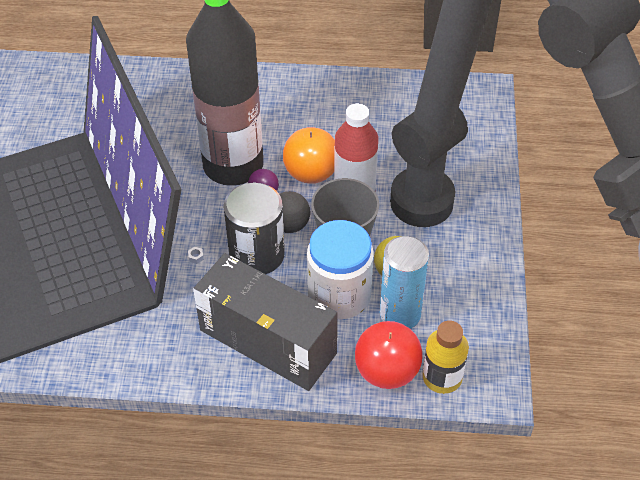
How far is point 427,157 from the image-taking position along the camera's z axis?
4.319 ft

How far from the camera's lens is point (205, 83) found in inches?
52.57

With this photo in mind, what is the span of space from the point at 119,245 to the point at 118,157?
0.386 feet

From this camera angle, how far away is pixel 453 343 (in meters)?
1.203

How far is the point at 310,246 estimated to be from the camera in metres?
1.275

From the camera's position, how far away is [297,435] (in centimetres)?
220.7

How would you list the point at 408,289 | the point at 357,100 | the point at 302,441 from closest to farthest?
the point at 408,289
the point at 357,100
the point at 302,441

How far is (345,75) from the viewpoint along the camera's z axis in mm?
1622

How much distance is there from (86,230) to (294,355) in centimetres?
37.2

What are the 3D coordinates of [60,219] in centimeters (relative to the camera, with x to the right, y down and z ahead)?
(-35.4, -2.8, 142.9)

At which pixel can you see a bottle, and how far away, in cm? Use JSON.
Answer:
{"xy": [356, 147], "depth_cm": 136.6}

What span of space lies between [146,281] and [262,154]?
259 mm

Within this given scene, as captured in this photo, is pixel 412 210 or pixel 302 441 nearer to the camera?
pixel 412 210

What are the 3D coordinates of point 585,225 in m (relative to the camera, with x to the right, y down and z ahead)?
(0.648, -0.035, 2.557)

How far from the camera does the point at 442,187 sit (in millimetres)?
1433

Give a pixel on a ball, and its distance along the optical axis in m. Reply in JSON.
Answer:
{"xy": [294, 211], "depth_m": 1.388}

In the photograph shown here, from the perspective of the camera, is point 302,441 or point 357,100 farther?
point 302,441

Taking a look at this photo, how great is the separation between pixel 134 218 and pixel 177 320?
146 millimetres

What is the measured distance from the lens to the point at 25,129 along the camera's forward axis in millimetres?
1552
